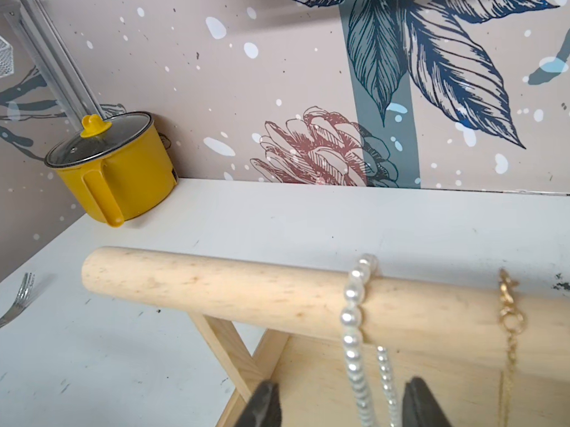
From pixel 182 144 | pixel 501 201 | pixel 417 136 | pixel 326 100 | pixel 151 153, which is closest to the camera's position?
pixel 501 201

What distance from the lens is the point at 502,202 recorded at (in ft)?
1.478

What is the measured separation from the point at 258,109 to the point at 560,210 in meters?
0.457

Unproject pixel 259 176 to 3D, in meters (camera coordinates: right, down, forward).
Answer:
(-0.042, -0.066, 0.702)

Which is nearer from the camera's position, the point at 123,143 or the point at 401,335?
the point at 401,335

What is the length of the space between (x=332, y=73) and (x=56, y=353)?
0.476 m

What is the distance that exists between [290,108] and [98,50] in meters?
0.370

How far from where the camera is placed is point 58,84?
0.751m

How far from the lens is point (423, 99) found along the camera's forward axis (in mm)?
478

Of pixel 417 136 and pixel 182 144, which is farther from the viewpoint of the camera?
pixel 182 144

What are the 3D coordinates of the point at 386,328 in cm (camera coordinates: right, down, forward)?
(2.8, 2.8, 9.9)

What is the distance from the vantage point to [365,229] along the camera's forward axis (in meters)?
0.493

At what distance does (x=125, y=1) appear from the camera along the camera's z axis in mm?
611

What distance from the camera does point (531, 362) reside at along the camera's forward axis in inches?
3.26

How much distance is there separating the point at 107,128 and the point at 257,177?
253 mm

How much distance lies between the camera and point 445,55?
1.421 feet

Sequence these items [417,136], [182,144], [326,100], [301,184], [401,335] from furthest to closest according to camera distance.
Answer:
1. [182,144]
2. [301,184]
3. [326,100]
4. [417,136]
5. [401,335]

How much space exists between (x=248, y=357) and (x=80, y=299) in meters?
0.342

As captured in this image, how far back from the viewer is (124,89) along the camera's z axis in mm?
729

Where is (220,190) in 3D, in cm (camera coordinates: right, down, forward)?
(-10.8, -4.1, 68.3)

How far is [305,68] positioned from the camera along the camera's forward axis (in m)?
0.536
